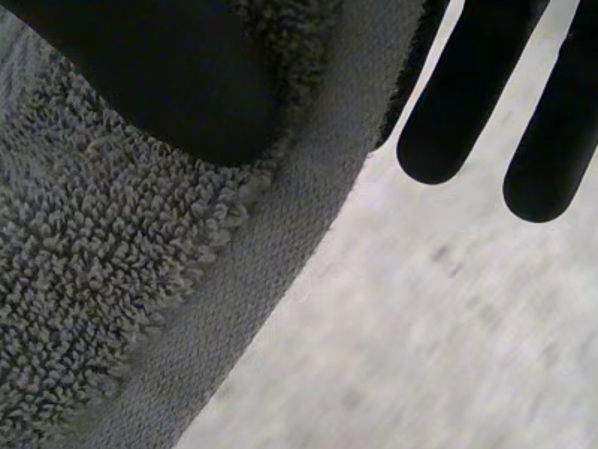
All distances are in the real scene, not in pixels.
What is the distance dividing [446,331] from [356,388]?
0.116 metres

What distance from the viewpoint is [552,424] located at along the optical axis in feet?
1.816

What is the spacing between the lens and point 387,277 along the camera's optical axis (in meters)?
0.590

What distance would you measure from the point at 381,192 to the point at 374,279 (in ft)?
0.364

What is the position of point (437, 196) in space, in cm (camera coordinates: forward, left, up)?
(66.7, -16.0, 3.2)

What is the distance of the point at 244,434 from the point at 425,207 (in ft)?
1.037

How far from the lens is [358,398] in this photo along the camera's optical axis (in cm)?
51.5

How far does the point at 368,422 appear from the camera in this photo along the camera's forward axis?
1.661 feet

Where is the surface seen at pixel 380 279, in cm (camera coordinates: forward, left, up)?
(58.7, -8.2, -5.4)

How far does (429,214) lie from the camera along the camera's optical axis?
0.649 meters

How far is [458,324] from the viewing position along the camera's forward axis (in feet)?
1.915

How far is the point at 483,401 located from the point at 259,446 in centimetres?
21.7

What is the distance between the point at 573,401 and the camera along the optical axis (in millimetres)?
572

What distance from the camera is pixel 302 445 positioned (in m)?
0.482

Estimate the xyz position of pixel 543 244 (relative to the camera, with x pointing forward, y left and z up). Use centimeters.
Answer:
(67.2, -28.8, -2.4)

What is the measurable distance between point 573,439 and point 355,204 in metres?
0.317

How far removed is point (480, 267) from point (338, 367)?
20.8 centimetres

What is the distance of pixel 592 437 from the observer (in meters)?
0.557
